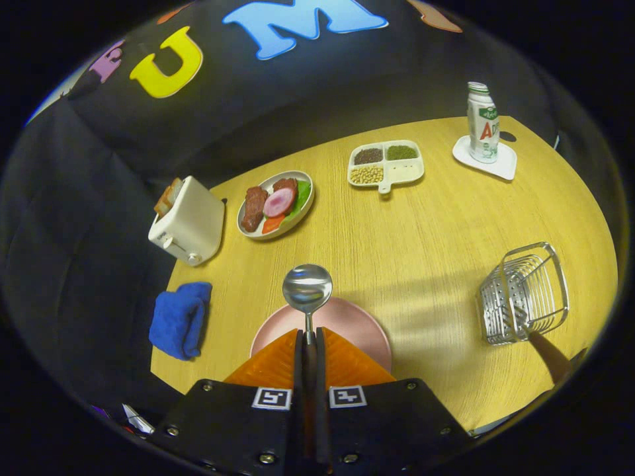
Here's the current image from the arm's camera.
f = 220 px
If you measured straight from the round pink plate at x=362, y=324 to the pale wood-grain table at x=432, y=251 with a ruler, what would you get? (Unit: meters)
Just about 0.149 m.
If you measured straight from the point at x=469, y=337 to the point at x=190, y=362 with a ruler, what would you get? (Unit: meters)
Just about 0.470 m.
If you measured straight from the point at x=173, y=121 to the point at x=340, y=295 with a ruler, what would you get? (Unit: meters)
Just about 0.822 m.
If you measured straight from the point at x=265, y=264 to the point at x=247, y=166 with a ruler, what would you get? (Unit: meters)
Just about 0.520 m.
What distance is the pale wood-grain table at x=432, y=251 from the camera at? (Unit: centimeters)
Looks like 27.5 cm.
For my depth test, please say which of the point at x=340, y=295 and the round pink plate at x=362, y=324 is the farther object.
The more distant is the point at x=340, y=295.
